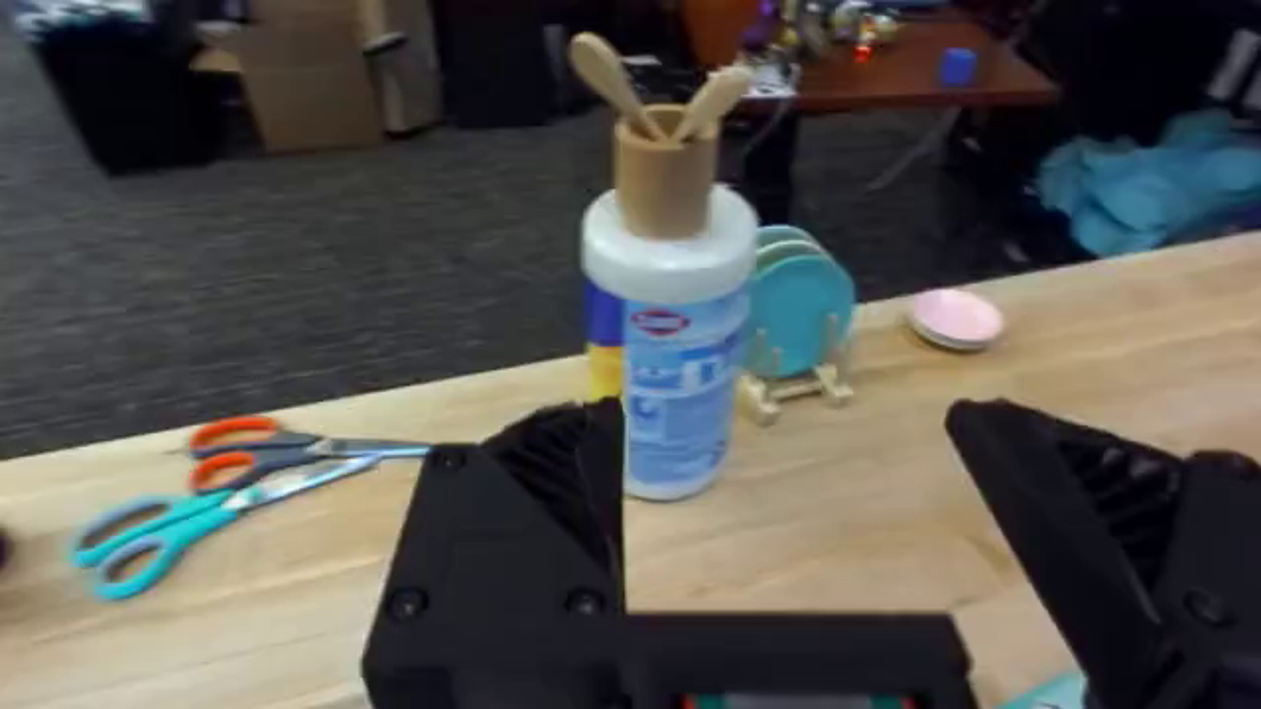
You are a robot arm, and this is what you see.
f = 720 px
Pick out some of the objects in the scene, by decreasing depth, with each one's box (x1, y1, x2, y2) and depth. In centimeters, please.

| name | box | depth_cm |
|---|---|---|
| cardboard box | [193, 0, 382, 152] | 271.2 |
| black bin | [18, 2, 223, 173] | 258.8 |
| blue cup | [938, 47, 977, 87] | 139.9 |
| pink bowl | [910, 290, 1003, 345] | 68.2 |
| teal toy plate | [747, 252, 857, 378] | 58.9 |
| orange scissors | [189, 416, 430, 494] | 56.7 |
| teal scissors | [71, 457, 382, 601] | 50.8 |
| wooden utensil cup | [615, 104, 719, 240] | 40.2 |

